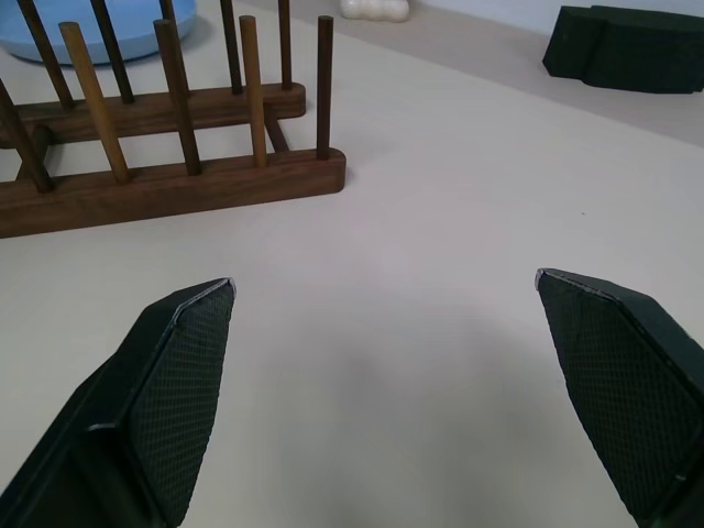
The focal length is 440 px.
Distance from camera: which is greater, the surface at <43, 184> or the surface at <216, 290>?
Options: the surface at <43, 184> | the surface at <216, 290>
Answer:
the surface at <43, 184>
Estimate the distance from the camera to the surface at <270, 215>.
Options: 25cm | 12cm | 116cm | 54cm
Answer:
25cm
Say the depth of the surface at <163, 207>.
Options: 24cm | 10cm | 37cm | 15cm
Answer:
24cm
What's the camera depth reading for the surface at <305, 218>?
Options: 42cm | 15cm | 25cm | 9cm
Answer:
25cm
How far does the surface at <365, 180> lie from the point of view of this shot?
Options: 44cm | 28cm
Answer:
28cm
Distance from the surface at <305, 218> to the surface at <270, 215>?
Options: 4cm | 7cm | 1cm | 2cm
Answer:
2cm
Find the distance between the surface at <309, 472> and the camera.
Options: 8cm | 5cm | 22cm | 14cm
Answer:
14cm
